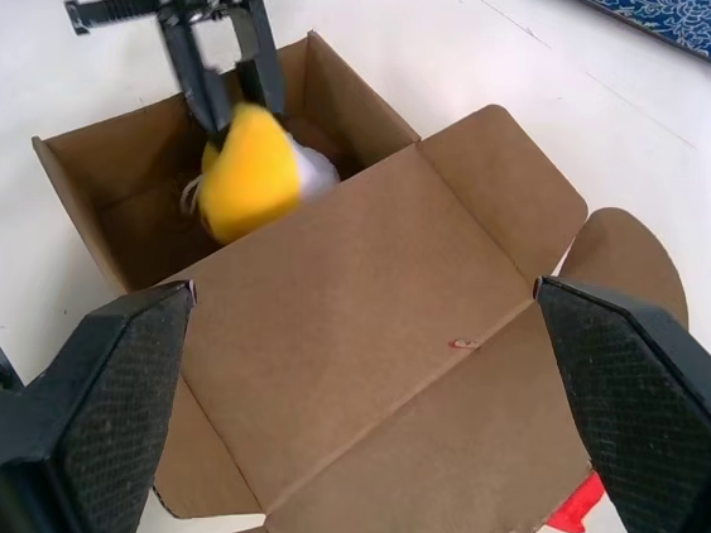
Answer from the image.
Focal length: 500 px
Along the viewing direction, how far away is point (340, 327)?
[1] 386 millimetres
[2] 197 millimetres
[2] 197 millimetres
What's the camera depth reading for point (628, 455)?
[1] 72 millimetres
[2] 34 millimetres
[1] 72 millimetres
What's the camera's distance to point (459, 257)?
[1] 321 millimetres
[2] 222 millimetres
[2] 222 millimetres
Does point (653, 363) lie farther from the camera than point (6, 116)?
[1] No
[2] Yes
[1] No
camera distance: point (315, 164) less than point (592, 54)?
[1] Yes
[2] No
[1] Yes
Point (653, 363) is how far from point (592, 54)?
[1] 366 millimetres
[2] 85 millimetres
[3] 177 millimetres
[1] 366 millimetres
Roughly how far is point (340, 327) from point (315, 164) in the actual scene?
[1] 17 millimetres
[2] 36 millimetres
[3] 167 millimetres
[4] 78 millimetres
[4] 78 millimetres
